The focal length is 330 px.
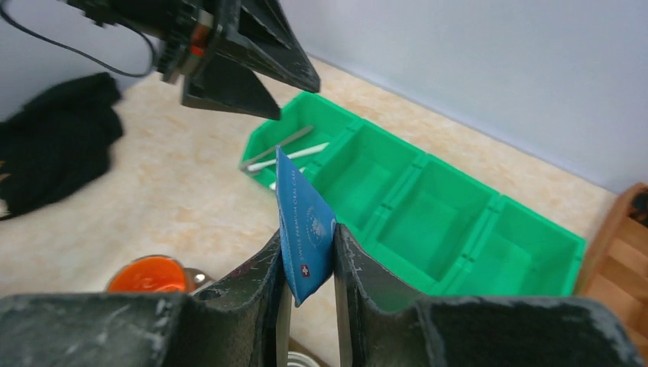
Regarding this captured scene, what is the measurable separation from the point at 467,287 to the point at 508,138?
0.328 metres

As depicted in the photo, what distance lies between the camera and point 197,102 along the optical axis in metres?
0.257

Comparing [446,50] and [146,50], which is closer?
[446,50]

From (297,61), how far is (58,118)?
56.2 cm

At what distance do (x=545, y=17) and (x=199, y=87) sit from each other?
19.76 inches

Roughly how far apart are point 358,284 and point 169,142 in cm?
61.8

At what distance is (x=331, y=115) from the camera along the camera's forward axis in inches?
22.92

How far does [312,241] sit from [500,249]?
1.601 feet

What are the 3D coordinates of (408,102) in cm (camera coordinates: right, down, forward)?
(17.7, -17.4, 69.3)

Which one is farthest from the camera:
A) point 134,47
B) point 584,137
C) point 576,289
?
point 134,47

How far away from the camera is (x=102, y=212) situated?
0.527 meters

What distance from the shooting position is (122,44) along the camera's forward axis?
675 millimetres

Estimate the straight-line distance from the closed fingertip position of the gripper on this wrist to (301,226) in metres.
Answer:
0.040

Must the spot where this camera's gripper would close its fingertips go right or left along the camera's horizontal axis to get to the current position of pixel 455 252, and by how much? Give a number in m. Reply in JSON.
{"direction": "right", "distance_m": 0.187}

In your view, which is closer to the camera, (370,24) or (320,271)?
(320,271)

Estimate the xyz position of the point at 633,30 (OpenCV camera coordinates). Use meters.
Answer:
(0.406, -0.203, 0.429)

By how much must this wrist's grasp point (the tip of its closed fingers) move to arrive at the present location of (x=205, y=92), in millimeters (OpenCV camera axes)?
(-87, -92, 104)

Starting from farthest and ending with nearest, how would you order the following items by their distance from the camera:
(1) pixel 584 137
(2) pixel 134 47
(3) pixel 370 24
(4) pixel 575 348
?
(2) pixel 134 47
(3) pixel 370 24
(1) pixel 584 137
(4) pixel 575 348

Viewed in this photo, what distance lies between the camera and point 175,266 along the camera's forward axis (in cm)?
36.9

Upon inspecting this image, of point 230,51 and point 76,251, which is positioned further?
point 76,251

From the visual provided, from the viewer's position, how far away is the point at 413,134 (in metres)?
0.644

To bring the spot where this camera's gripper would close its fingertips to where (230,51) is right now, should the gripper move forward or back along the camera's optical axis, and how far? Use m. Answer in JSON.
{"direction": "forward", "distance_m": 0.047}

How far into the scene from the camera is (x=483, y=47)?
0.555 m

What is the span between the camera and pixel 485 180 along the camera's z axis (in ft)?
1.922

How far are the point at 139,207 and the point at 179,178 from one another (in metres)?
0.078

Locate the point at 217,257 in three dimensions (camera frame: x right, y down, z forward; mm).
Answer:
(-159, 107, 491)

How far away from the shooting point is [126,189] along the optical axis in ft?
1.814
